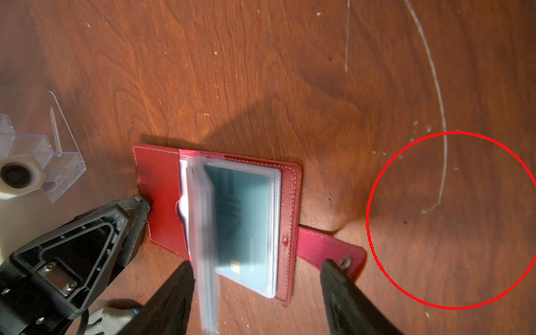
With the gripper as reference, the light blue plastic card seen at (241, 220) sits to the left.
